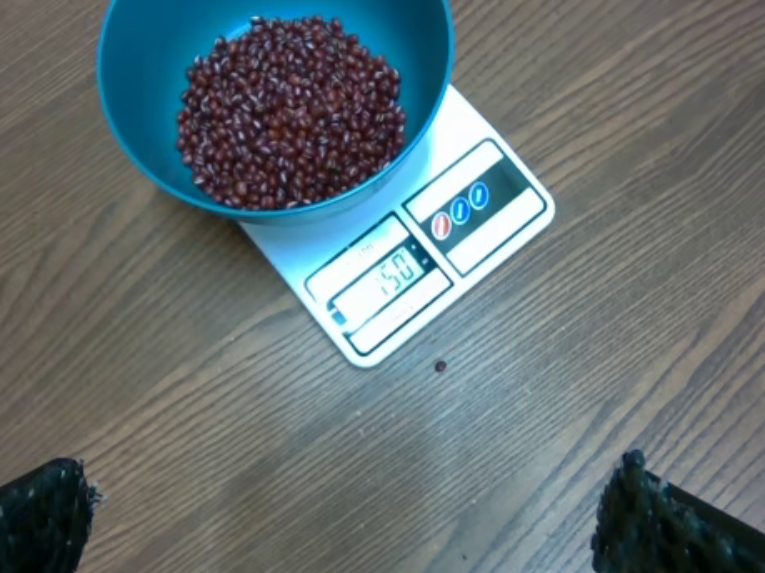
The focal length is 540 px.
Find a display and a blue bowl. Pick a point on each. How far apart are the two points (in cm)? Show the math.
Display: pixel (394, 274), depth ≈ 31.0 cm
Blue bowl: pixel (160, 30), depth ≈ 28.9 cm
Offset in the image plane ≈ 18.1 cm
Depth offset = 31.0 − 28.9 = 2.1 cm
Total distance = √(offset in the image plane² + depth offset²) = √(18.1² + 2.1²) = 18.2 cm
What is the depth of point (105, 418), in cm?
31.9
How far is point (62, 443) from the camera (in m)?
0.318
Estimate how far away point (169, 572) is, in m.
0.300
